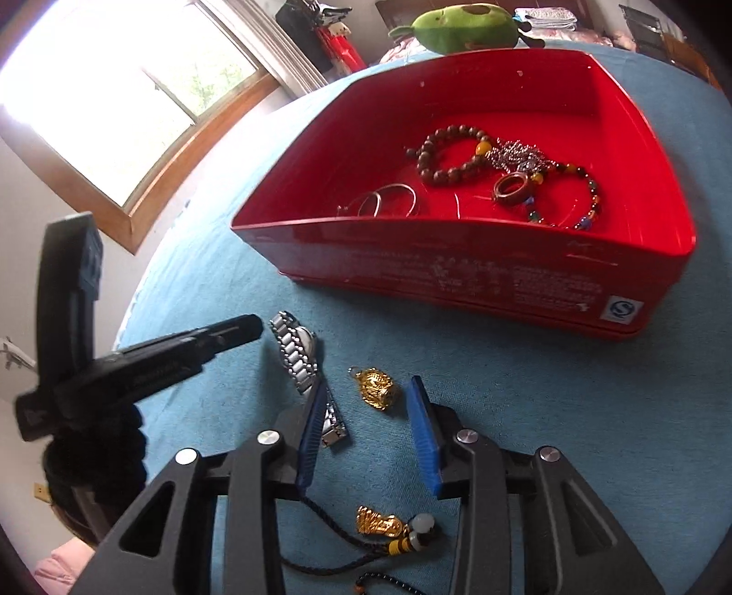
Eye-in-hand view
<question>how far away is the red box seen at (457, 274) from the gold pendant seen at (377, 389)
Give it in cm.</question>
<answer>6.9 centimeters</answer>
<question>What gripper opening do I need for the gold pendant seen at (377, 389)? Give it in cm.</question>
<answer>1.9 centimeters</answer>
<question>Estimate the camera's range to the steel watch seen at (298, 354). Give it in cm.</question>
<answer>17.4 centimeters</answer>
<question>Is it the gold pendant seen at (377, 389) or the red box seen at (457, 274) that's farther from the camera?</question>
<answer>the gold pendant</answer>
